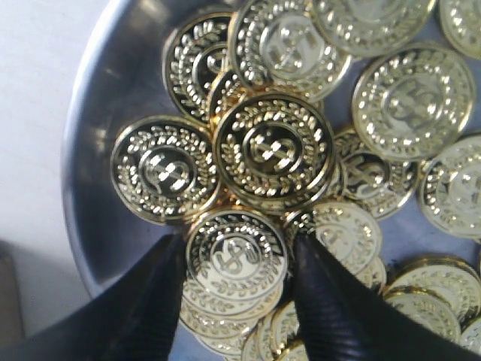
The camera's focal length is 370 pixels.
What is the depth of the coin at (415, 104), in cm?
11.2
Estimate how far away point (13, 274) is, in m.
0.140
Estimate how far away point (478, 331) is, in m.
0.129
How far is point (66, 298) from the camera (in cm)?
14.5
